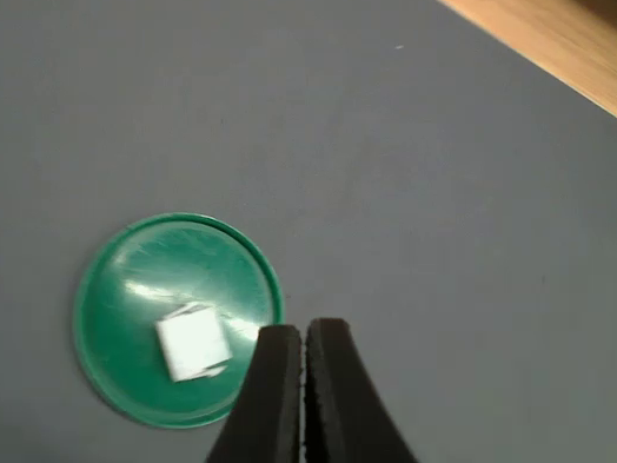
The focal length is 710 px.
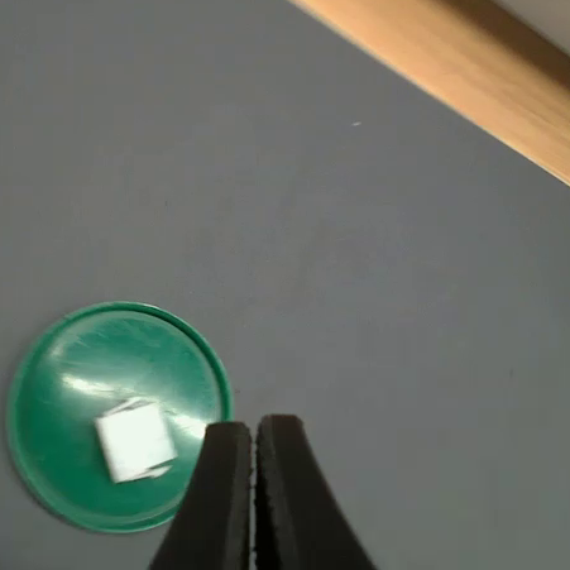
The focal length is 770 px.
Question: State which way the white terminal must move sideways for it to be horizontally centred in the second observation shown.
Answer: right

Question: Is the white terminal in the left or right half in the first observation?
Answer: left

